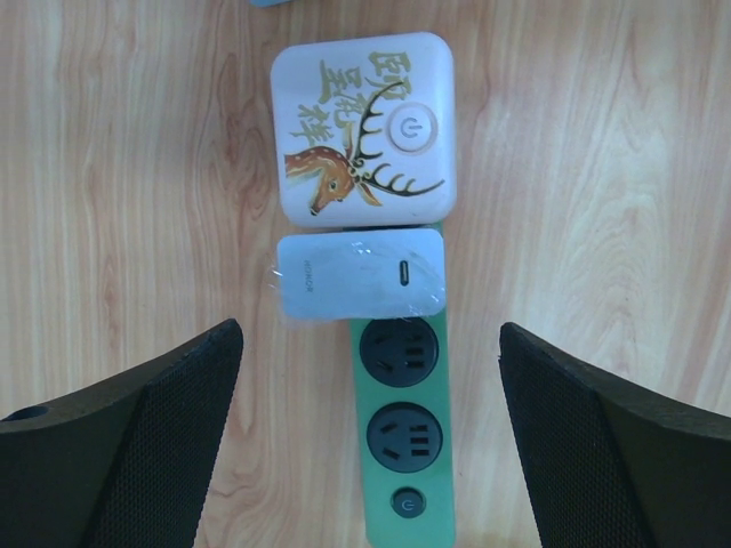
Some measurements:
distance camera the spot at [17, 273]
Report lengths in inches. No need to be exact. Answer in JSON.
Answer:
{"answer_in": 10}
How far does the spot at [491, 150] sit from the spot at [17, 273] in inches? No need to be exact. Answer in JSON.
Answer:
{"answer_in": 11}
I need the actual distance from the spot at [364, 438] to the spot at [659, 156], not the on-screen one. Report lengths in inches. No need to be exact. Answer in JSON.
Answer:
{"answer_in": 8}
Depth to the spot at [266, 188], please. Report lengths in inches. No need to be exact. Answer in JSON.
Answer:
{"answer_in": 9}
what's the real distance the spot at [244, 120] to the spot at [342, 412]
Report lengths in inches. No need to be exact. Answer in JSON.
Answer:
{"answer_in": 6}
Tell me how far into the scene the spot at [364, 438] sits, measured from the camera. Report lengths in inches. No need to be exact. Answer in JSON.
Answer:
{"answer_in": 9}
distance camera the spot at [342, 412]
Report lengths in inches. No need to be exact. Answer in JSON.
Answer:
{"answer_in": 10}
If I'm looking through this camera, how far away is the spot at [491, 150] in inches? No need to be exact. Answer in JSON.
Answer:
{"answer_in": 8}
